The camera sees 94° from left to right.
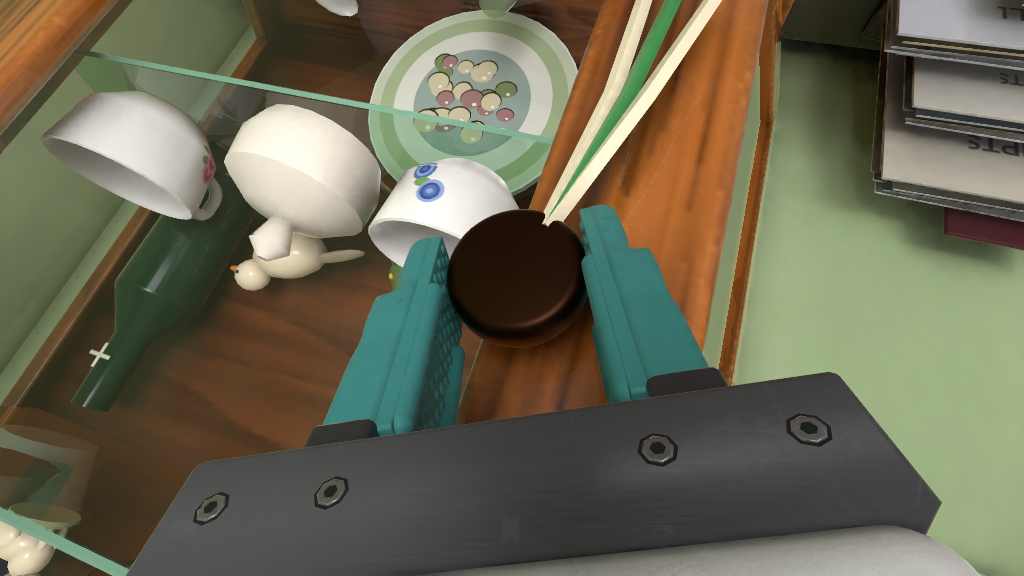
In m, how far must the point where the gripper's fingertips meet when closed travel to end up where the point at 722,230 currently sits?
0.072

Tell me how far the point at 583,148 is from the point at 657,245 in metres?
0.043

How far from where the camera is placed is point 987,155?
0.420 metres

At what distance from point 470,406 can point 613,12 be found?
0.183 meters

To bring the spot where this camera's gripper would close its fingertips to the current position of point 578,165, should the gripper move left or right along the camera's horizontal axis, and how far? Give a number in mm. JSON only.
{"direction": "right", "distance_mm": 18}

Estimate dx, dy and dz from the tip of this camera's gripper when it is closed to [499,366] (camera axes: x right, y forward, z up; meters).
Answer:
(-0.006, 0.002, -0.035)

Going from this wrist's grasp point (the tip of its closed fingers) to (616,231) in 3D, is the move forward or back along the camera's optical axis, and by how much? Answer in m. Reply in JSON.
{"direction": "back", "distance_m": 0.027}

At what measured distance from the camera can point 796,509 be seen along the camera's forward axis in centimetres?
5.0

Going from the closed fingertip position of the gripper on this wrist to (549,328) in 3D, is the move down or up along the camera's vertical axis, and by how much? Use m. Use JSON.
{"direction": "down", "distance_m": 0.020}

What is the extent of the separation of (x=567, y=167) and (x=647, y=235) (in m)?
0.040

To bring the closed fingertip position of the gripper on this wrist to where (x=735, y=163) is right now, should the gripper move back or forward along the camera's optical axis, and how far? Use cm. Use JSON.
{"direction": "forward", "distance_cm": 2.0}

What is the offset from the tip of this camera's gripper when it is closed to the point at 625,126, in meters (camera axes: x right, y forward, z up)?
(0.034, -0.004, 0.042)

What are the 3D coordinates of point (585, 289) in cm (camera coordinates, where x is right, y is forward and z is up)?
(2.1, 13.3, 0.0)

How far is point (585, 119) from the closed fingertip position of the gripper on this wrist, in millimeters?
76

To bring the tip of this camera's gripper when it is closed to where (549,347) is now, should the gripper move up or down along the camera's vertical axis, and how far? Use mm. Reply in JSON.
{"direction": "down", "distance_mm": 28}

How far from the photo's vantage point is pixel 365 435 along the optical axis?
0.273ft

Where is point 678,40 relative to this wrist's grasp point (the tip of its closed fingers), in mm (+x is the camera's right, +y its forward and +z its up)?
(55, 10, 76)

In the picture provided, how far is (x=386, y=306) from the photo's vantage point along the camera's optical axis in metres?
0.118

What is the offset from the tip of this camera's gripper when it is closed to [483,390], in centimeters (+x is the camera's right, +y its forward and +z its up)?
(-1.1, 0.0, -4.2)

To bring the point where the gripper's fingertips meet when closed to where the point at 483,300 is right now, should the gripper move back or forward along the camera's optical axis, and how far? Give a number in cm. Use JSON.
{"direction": "back", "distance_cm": 2.0}
